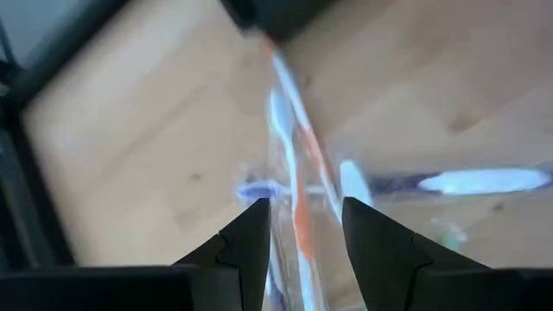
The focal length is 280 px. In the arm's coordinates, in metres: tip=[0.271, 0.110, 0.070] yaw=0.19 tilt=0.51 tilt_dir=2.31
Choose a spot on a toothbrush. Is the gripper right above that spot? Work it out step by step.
Toothbrush: pixel (281, 117)
Where the gripper would land: (328, 196)
Offset right in the image ≈ -0.032 m
Offset up in the image ≈ 0.056 m
Image right, in the arm's axes = (cos(yaw), sin(yaw)) = (cos(0.19), sin(0.19)) = (0.982, 0.189)
Image up, in the arm's axes = (-sin(yaw), cos(yaw)) = (-0.189, 0.982)
Move = offset right * image right + offset up * image up = -0.032 * (0.982, 0.189) + 0.056 * (-0.189, 0.982) = (-0.042, 0.049) m
New position = tip + move = (0.271, 0.110) + (-0.042, 0.049) = (0.229, 0.159) m
Length of the move = sqrt((-0.042)^2 + 0.049^2) = 0.065 m
Lined up (within 0.02 m)? 0.065 >= 0.02, so no
